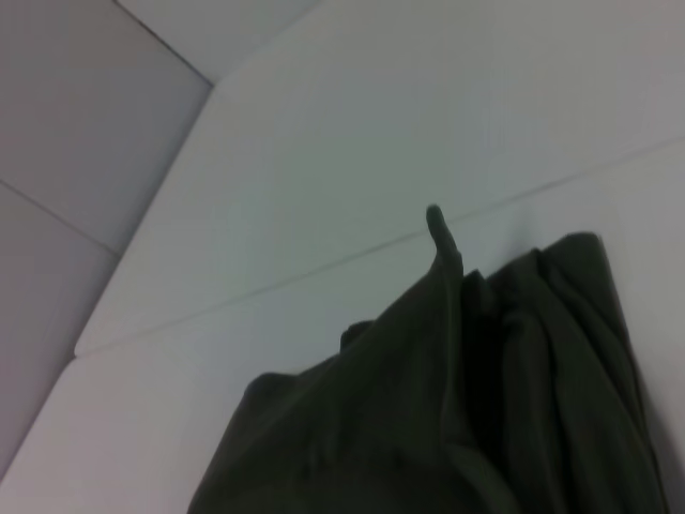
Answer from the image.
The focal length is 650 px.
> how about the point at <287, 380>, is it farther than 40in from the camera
No.
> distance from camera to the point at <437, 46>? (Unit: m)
0.639
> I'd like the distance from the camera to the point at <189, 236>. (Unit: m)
0.837
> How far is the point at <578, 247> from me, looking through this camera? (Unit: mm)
351
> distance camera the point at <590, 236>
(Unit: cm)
35.0
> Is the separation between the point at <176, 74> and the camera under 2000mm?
Yes.
